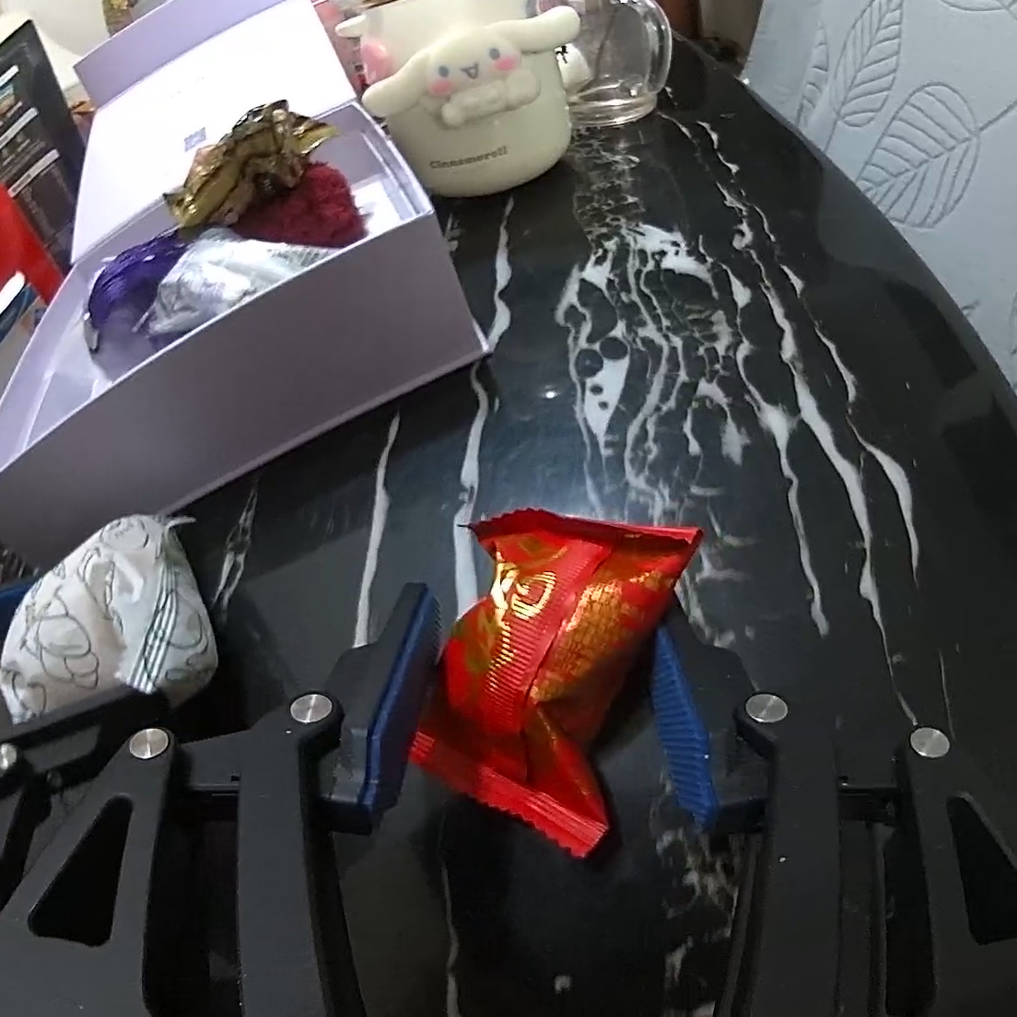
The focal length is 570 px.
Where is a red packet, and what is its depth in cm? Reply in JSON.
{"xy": [532, 670], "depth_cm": 9.5}
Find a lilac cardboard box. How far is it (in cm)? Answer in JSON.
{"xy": [82, 449], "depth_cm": 14.9}
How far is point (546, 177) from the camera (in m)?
0.28
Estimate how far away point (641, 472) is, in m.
0.15
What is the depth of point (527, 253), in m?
0.23
